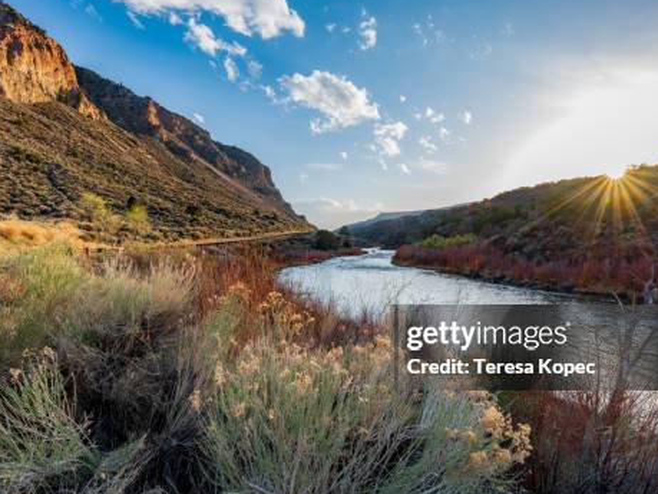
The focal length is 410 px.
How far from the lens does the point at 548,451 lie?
3690mm

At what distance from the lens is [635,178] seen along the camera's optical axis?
35.1 meters

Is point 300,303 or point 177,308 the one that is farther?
point 300,303

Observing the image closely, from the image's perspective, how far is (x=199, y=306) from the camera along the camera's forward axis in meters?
5.03

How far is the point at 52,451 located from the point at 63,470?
0.71 ft

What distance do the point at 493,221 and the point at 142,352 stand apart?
39.6 metres

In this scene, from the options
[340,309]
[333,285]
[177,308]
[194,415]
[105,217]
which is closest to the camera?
[194,415]

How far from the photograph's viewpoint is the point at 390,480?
262cm

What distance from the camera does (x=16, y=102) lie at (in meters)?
58.7

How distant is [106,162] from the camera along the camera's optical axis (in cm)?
5203

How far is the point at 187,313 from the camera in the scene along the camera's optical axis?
175 inches

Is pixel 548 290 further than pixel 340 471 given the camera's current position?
Yes

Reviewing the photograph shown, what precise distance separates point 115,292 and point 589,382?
4.80 meters

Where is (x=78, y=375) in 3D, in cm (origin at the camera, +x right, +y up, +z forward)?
(-211, -108, 336)

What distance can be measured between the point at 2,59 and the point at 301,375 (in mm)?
86679

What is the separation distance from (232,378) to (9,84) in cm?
8251

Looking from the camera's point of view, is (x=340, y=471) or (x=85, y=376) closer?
(x=340, y=471)

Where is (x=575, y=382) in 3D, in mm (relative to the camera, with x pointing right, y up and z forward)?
(2452, -1354, 4222)

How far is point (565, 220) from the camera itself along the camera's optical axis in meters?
30.5

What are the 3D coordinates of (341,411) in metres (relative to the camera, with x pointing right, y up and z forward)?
(0.08, -1.05, 2.63)

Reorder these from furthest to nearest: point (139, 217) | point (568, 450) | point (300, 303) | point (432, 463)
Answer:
point (139, 217) → point (300, 303) → point (568, 450) → point (432, 463)

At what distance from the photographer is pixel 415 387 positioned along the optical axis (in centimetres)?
362

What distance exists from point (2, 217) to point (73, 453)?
25.9m
